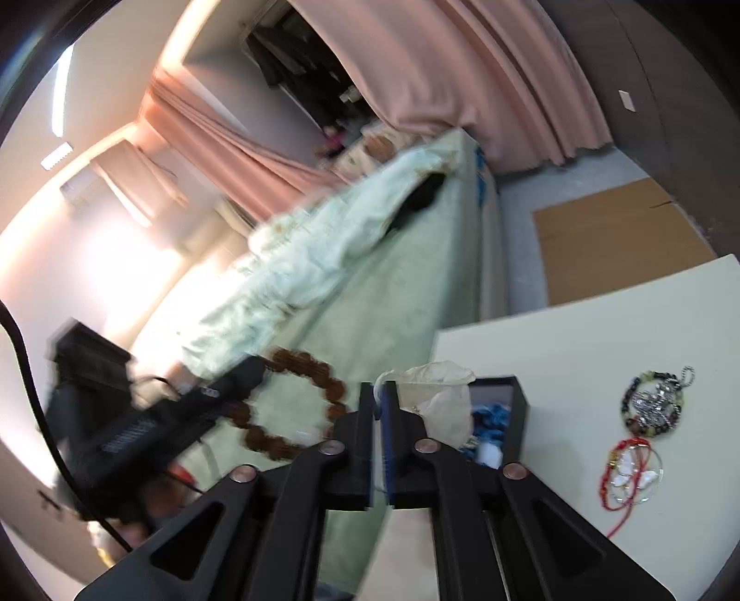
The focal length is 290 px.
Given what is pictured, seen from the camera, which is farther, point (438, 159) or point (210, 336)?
point (210, 336)

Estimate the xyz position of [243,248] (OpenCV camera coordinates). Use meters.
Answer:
(-1.125, -0.605, 2.232)

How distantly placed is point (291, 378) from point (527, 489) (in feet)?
1.841

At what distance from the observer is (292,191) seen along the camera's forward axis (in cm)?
190.0

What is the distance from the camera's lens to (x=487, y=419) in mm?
239

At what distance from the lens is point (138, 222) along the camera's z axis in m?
1.545

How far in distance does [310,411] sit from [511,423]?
0.348 meters

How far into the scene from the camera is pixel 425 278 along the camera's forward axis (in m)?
0.515

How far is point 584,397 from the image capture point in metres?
0.200

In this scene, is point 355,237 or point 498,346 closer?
point 498,346

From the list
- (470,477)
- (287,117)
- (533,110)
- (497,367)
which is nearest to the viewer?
(470,477)

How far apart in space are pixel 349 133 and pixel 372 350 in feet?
7.326

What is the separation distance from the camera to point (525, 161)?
4.068 feet

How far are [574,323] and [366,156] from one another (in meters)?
1.713

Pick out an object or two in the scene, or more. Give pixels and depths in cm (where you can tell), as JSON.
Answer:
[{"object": "silver chain", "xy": [652, 409]}, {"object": "sheer white pouch", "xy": [439, 397]}, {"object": "white table", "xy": [578, 333], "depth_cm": 24.3}]

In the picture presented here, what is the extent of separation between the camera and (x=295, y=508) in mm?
54

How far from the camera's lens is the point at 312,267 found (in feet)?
2.557

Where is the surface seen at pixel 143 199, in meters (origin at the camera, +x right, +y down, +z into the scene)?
(-1.850, -0.959, 1.572)
